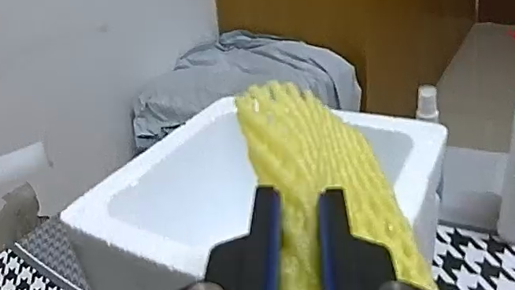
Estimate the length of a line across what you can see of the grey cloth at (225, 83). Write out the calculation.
True span ≈ 67.9 cm
Edges: (134, 100), (346, 61)
Apparent span = √((346 - 134)² + (100 - 61)²) = 216 px
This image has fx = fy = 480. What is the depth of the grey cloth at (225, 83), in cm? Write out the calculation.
Distance = focal length · true span / apparent span = 480 · 67.9 / 216 = 150.9 cm
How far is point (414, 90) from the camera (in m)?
2.220
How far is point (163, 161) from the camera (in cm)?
29.3
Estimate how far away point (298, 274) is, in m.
0.103
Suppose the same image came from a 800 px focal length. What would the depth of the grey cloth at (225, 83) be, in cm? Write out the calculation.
Distance = focal length · true span / apparent span = 800 · 67.9 / 216 = 251.5 cm
